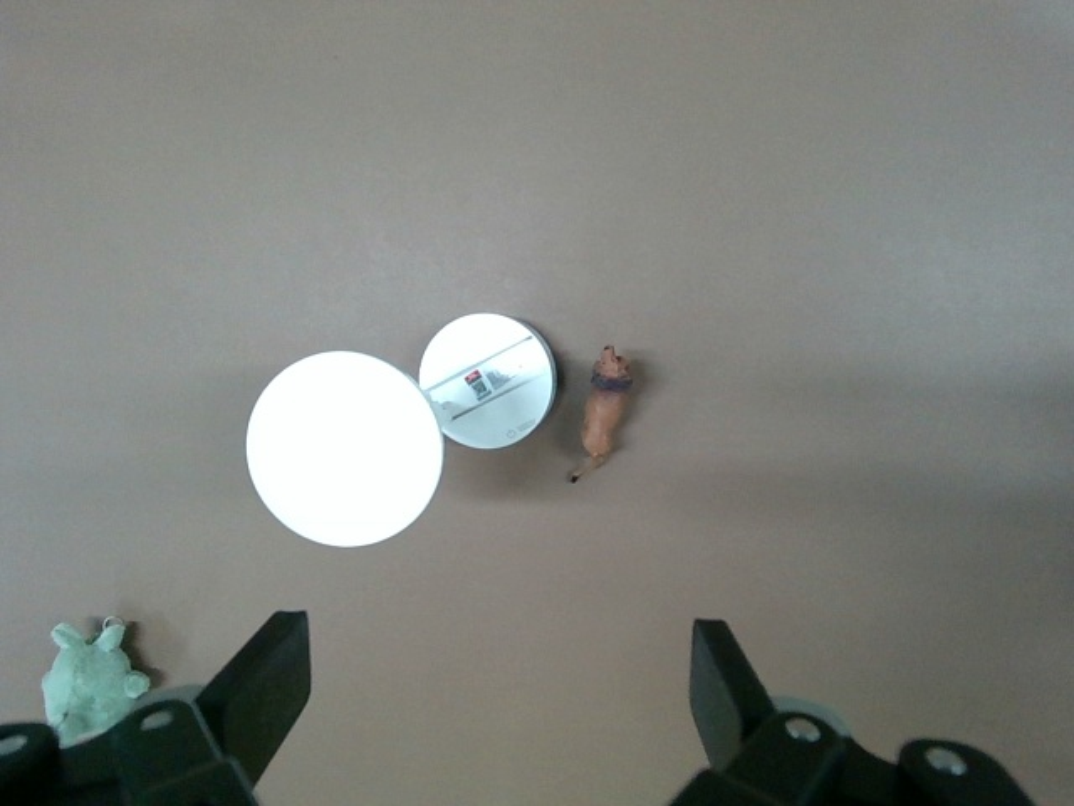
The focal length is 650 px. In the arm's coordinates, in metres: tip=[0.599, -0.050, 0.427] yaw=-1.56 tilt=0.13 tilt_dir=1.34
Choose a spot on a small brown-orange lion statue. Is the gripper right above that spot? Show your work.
Small brown-orange lion statue: at (603, 415)
Spot straight below the gripper: (589, 456)
Gap right in the image ≈ 0.013 m
Gap up in the image ≈ 0.035 m
Image right, in the arm's axes = (cos(yaw), sin(yaw)) = (cos(-1.56), sin(-1.56)) = (0.011, -1.000)
Image up, in the arm's axes = (-sin(yaw), cos(yaw)) = (1.000, 0.011)
Move = gap right * image right + gap up * image up = 0.013 * (0.011, -1.000) + 0.035 * (1.000, 0.011) = (0.035, -0.013) m
Goal = tip + move = (0.599, -0.050) + (0.035, -0.013) = (0.634, -0.063) m
Distance to move = sqrt(0.035^2 + (-0.013)^2) = 0.037 m
Lined up (within 0.02 m)? 0.037 >= 0.02, so no
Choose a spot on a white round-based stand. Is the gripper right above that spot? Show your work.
White round-based stand: at (484, 383)
Spot straight below the gripper: (589, 456)
Gap right in the image ≈ -0.092 m
Gap up in the image ≈ 0.063 m
Image right, in the arm's axes = (cos(yaw), sin(yaw)) = (cos(-1.56), sin(-1.56)) = (0.011, -1.000)
Image up, in the arm's axes = (-sin(yaw), cos(yaw)) = (1.000, 0.011)
Move = gap right * image right + gap up * image up = -0.092 * (0.011, -1.000) + 0.063 * (1.000, 0.011) = (0.062, 0.093) m
Goal = tip + move = (0.599, -0.050) + (0.062, 0.093) = (0.661, 0.043) m
Distance to move = sqrt(0.062^2 + 0.093^2) = 0.112 m
Lined up (within 0.02 m)? 0.112 >= 0.02, so no
